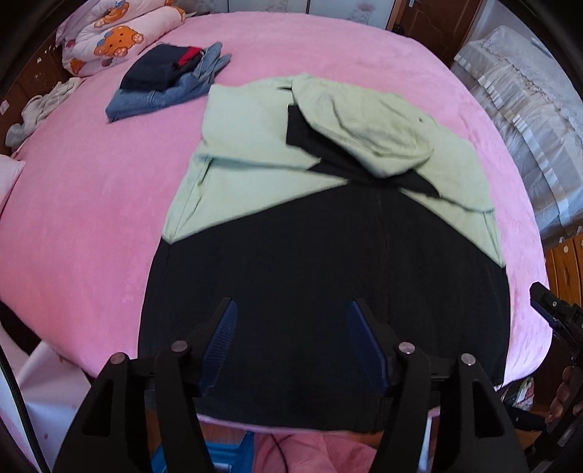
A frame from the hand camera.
measured depth of point (421, 274) - 24.7 centimeters
point (327, 263) depth estimate - 24.5 centimeters
depth offset point (301, 134) relative to point (200, 406) - 11.2 centimeters
point (293, 238) distance to camera - 25.3 centimeters
closer to camera (point (413, 109) vs point (263, 399)) - Point (263, 399)
range point (293, 238) to point (301, 134) - 16.2 centimeters
